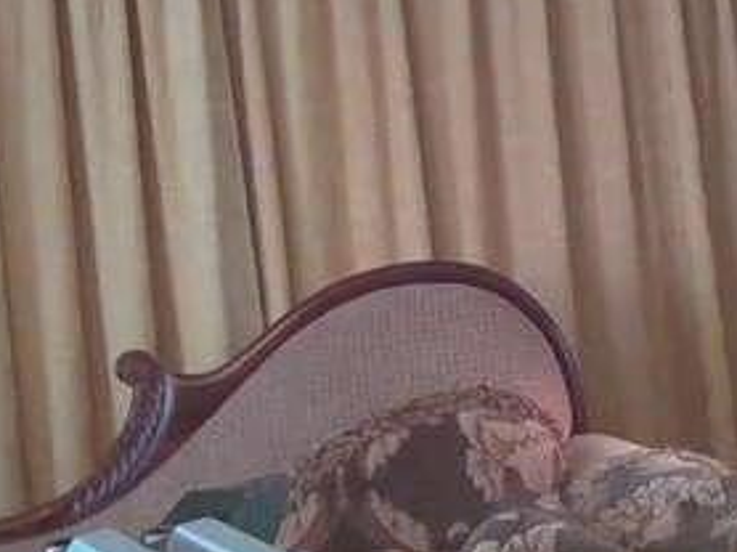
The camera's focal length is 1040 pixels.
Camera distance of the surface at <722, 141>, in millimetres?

2621 mm

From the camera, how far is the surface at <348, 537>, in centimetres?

162.2 cm

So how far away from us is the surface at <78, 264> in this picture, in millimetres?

2398 mm

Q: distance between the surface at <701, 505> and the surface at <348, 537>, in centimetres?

56.9 cm

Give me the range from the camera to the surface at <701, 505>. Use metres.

1.296 m

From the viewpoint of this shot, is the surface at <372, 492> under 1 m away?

No

